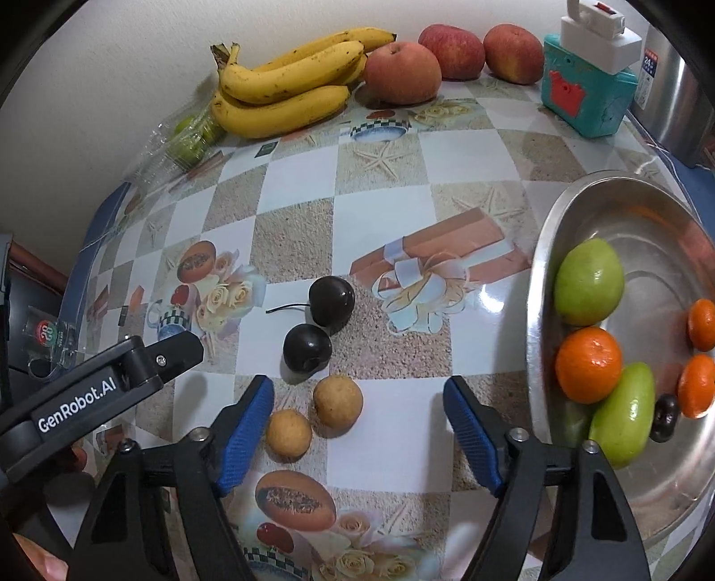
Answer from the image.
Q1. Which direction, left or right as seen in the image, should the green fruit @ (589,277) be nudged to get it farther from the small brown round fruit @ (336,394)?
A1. Right.

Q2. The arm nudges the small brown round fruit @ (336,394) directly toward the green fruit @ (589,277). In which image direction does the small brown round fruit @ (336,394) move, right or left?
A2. Right.

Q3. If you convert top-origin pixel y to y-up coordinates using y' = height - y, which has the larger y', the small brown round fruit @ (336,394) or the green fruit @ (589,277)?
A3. The green fruit.

